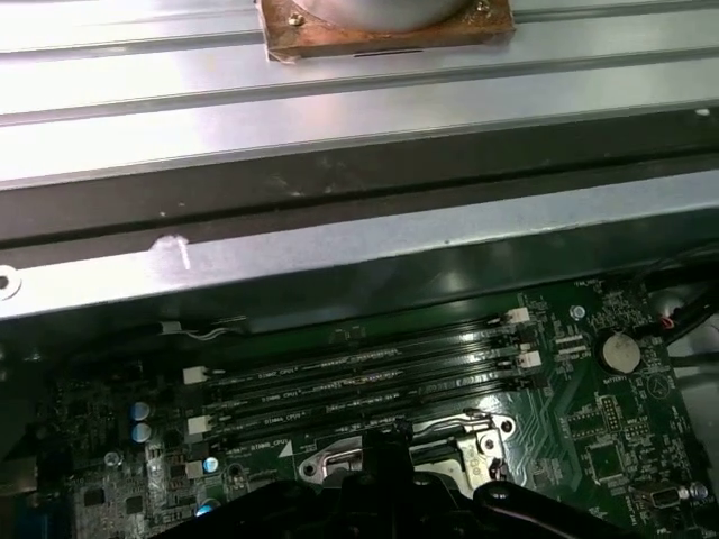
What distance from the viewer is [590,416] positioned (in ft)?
0.720

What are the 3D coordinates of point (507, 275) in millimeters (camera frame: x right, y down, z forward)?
(63, 0, 188)

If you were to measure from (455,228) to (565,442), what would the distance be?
0.189 meters

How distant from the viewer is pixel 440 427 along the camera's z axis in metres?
0.208

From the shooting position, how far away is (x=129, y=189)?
0.213 ft

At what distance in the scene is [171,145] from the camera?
24.2 cm

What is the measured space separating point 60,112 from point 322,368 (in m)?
0.200

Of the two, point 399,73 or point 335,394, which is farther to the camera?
point 399,73

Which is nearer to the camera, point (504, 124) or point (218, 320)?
point (218, 320)

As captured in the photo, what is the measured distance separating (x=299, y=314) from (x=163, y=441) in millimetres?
85

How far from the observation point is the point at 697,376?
0.809 ft

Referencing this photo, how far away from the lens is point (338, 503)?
3.87 inches

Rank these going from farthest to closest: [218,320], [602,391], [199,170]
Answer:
1. [602,391]
2. [218,320]
3. [199,170]

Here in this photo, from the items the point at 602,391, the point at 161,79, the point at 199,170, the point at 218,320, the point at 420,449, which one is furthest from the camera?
the point at 161,79

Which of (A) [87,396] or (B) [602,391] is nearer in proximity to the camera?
(A) [87,396]

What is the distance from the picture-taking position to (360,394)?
0.209 meters

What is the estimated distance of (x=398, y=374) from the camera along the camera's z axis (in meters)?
0.213

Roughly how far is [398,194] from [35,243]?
0.054m

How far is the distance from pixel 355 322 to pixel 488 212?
150mm

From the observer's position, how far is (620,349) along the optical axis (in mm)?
223

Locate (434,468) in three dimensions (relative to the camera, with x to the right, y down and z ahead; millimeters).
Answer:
(34, 87, 198)

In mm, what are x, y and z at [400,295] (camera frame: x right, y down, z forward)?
(17, 8, 178)

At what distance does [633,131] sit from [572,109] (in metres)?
0.237
